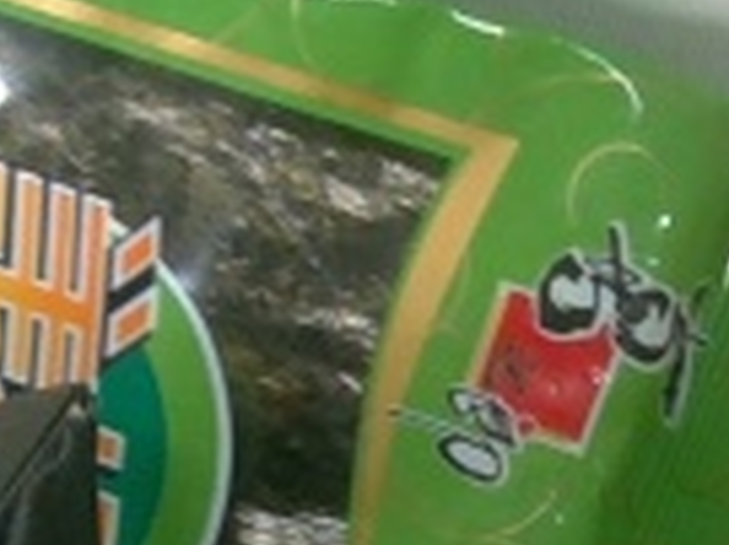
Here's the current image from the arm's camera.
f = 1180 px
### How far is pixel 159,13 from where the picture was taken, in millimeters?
107

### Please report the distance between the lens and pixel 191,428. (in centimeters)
10.4

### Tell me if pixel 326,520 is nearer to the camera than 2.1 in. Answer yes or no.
No.

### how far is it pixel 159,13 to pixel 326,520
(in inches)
1.9

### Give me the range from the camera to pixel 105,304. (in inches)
4.2

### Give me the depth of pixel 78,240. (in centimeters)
10.7

